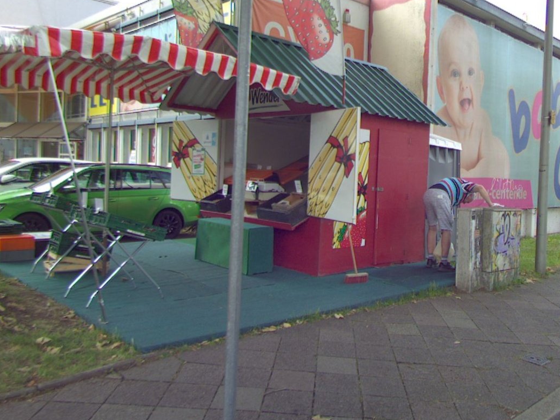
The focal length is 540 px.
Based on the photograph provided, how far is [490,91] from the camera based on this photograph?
17.0 meters

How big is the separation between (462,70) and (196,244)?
11.5 meters

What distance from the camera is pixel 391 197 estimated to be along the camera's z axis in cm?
739

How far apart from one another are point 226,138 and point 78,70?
7.57 feet

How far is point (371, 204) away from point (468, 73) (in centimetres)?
1074

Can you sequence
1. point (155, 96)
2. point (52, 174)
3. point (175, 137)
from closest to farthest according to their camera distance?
point (155, 96) → point (175, 137) → point (52, 174)

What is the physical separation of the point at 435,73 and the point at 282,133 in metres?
6.98

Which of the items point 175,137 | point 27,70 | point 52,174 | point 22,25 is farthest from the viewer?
point 52,174

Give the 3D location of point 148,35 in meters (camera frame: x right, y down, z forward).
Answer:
(-1.11, -1.43, 4.68)

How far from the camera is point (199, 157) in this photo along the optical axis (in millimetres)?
8563

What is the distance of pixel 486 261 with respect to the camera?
6.57 m

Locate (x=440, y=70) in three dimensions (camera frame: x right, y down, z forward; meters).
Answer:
(4.68, -3.91, 15.05)

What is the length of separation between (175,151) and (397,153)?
364cm

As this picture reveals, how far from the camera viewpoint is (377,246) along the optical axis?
7.26 meters

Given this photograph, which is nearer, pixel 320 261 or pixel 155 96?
pixel 320 261

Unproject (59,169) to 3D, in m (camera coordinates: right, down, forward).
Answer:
(-4.28, -0.78, 11.12)

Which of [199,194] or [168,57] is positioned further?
[199,194]

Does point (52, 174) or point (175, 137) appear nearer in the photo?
point (175, 137)

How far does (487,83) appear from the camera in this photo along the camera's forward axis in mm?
16815

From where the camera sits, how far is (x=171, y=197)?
894 cm

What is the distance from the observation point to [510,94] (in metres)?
17.8

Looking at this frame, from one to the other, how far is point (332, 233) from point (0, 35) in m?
3.96

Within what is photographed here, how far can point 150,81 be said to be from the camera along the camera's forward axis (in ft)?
25.8
